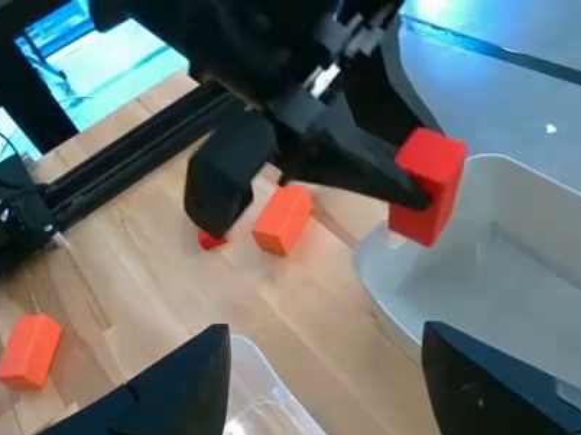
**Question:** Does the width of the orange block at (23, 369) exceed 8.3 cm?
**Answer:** No

